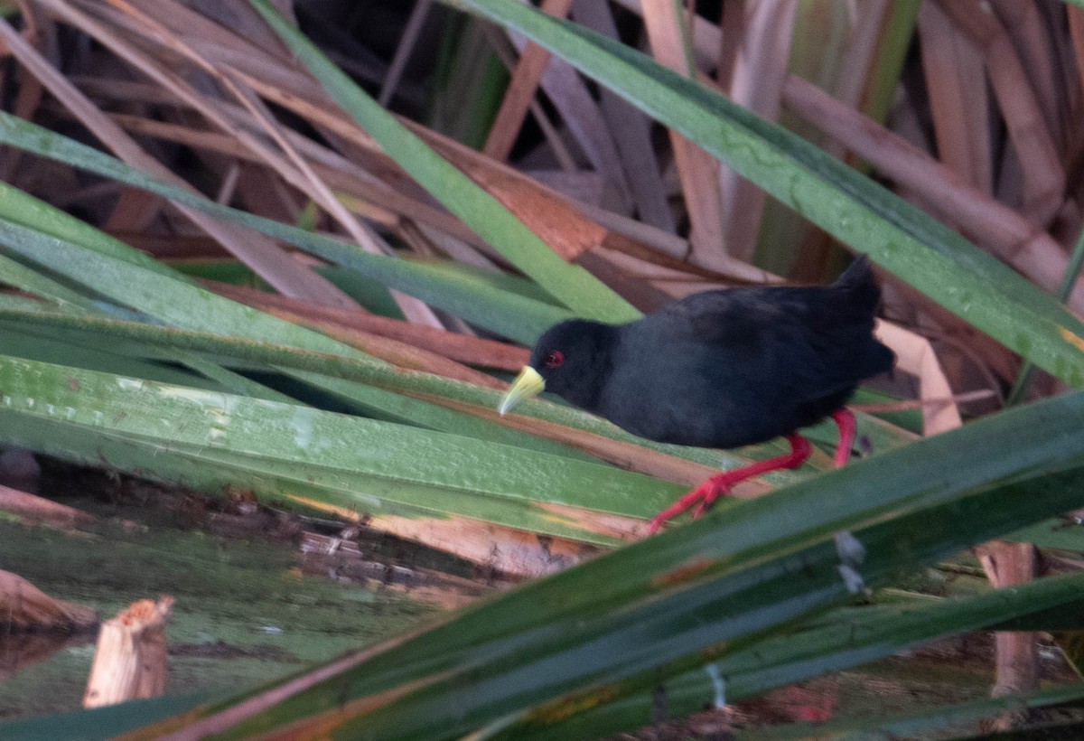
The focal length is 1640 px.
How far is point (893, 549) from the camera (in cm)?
49.2
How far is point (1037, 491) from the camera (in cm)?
51.3
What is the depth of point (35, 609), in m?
0.593
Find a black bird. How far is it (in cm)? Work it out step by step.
Pixel: (721, 370)
Opposite edges: (503, 399), (890, 351)
Apparent span = √((890 − 503)² + (399 − 351)²) = 390 px
Actual span ≈ 18.0 cm
Distance = focal length × actual span / apparent span = 1640 × 18.0 / 390 = 75.7 cm
